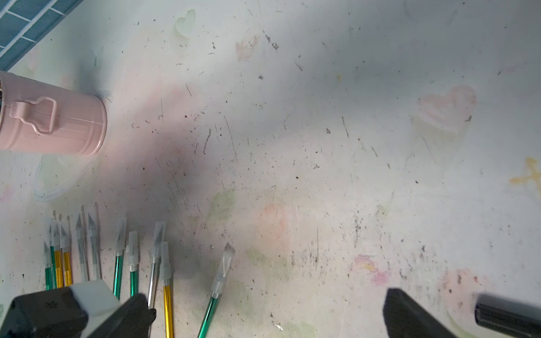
At what distance from the camera does pixel (89, 51) appear (centimetres)? -> 40.0
How far off is pixel (451, 202) from whoever took this picture (centimetres)? -> 19.0
Work out how far pixel (372, 102) is from the camera's viewpoint. Answer in centimetres. -> 21.5
Please report the distance between the lens and pixel (402, 160). Answer in centimetres. -> 20.4
Roughly how much farther back than pixel (115, 239) is pixel (38, 209) (centimetres)? -> 10.1
How much is the distance from pixel (24, 136) to pixel (372, 102) (centimetres)? -> 39.4
